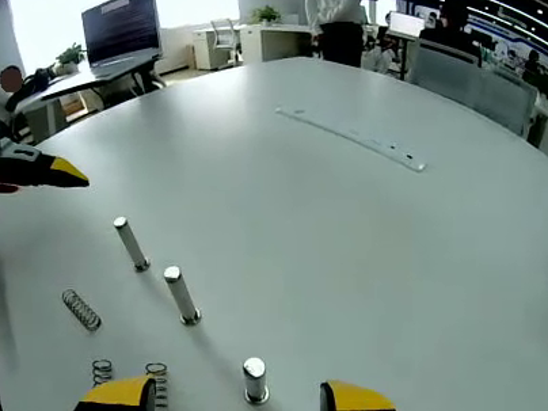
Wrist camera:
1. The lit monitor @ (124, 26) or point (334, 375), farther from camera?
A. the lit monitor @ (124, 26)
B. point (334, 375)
A
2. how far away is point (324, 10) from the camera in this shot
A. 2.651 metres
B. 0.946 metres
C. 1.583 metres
C
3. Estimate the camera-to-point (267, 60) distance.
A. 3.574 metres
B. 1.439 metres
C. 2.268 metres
A
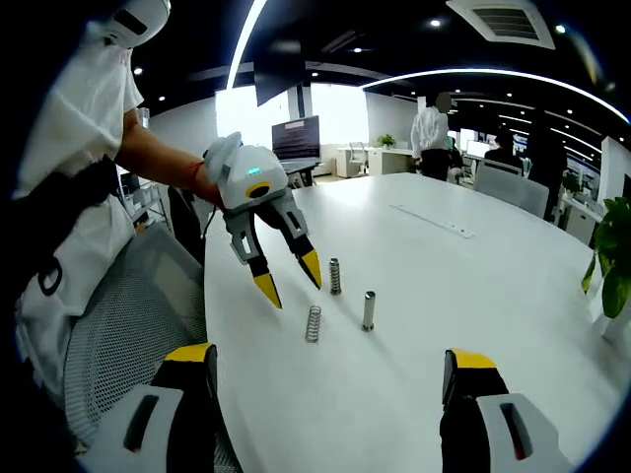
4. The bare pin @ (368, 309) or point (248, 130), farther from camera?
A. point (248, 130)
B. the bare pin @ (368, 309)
A
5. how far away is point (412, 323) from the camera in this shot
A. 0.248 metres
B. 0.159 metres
A
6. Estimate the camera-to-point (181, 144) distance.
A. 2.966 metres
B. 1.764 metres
A
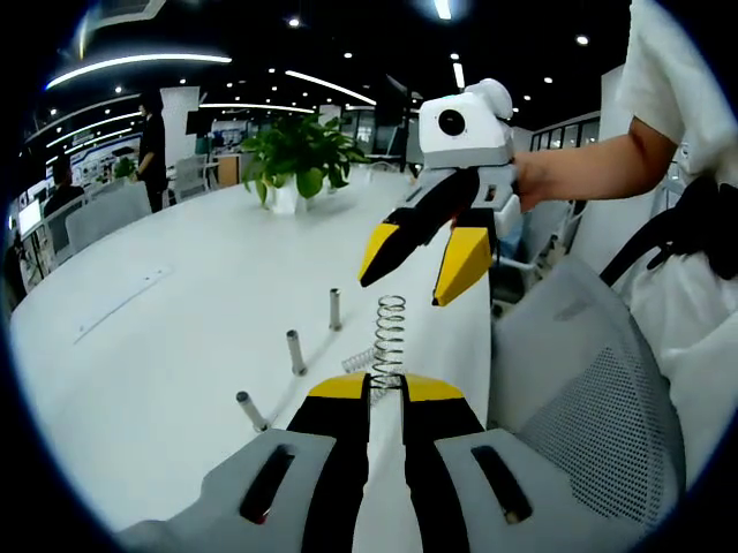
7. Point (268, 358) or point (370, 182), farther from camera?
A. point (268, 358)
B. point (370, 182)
B
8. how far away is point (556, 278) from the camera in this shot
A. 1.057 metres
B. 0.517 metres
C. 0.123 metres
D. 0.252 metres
D
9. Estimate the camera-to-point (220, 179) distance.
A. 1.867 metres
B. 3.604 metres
B
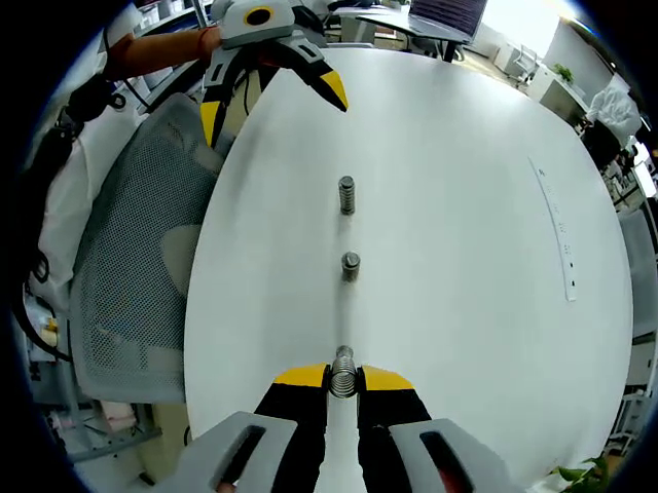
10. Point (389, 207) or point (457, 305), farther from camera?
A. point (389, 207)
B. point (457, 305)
A
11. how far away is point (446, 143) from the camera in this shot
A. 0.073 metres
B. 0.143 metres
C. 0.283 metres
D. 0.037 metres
C
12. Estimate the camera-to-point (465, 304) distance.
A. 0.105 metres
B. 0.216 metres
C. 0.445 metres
B
